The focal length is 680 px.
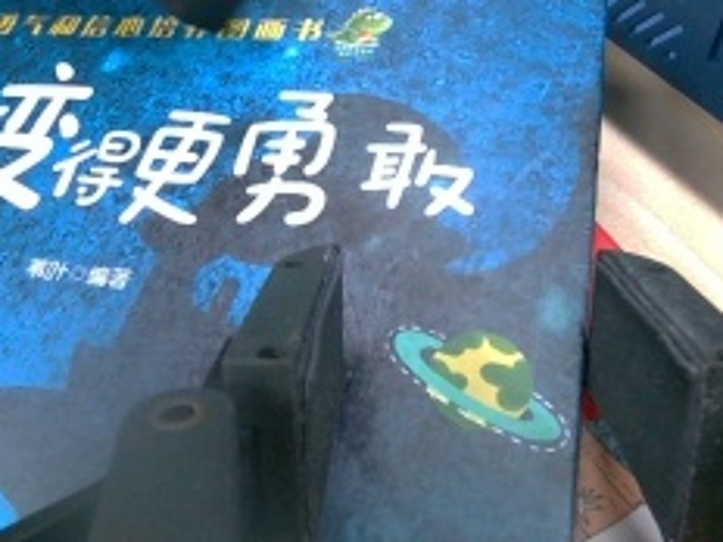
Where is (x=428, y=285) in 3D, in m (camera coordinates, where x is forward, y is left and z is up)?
(0.098, -0.010, -0.002)

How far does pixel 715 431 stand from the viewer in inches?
2.71

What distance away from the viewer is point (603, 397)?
3.55 inches

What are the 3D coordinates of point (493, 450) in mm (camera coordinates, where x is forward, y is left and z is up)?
(85, -17, -23)

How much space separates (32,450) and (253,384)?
1.82 inches

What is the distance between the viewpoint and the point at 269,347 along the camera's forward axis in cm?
7.2

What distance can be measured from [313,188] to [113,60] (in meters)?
0.073

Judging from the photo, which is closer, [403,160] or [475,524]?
[475,524]

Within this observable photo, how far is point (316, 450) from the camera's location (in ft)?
0.249

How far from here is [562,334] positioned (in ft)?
0.297

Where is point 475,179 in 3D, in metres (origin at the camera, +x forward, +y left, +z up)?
(0.109, -0.019, 0.015)

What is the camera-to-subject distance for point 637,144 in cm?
17.3

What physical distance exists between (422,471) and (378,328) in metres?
0.021

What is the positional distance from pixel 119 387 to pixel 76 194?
1.83 inches

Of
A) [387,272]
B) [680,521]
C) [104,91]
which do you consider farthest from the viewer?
[104,91]

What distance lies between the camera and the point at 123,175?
0.130m

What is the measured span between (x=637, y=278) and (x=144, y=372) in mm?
69

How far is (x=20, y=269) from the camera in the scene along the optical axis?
11.9cm

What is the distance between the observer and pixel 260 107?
5.30 inches

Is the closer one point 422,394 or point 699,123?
point 422,394

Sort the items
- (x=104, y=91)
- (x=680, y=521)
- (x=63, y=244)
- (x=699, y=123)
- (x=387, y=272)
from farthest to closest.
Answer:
(x=699, y=123) → (x=104, y=91) → (x=63, y=244) → (x=387, y=272) → (x=680, y=521)
